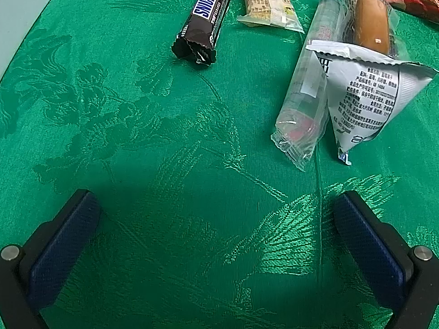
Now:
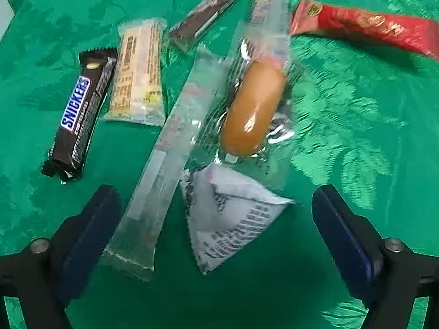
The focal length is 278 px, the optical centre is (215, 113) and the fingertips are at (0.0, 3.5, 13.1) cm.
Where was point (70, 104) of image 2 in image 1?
[202, 0]
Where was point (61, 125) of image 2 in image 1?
[194, 14]
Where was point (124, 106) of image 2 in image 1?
[265, 11]
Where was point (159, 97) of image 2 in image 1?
[295, 13]
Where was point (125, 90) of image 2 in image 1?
[262, 1]
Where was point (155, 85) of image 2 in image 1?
[289, 4]
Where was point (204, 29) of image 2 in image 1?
out of view
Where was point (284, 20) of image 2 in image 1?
out of view
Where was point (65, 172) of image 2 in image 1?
[199, 55]
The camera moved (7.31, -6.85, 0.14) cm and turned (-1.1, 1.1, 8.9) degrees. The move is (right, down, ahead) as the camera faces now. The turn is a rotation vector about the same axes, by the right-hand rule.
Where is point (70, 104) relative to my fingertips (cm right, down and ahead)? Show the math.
In image 1: (202, 0)
Lens distortion: too large to triangulate
Depth by eye ~ 16.8 cm
Right of the camera ~ -9.6 cm
Down from the camera ~ -0.6 cm
Offset = (right, down, depth) - fingertips = (-9.6, -0.6, 16.8) - (0.0, 3.5, 13.1) = (-9.6, -4.1, 3.7) cm
Would closing now pinch that exact spot? no
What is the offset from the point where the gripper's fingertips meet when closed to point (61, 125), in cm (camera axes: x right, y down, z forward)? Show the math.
In image 1: (194, 14)
Lens distortion: too large to triangulate
Depth by eye ~ 15.9 cm
Right of the camera ~ -9.8 cm
Down from the camera ~ 0.8 cm
Offset = (right, down, depth) - fingertips = (-9.8, 0.8, 15.9) - (0.0, 3.5, 13.1) = (-9.8, -2.7, 2.8) cm
Would closing now pinch that exact spot? no
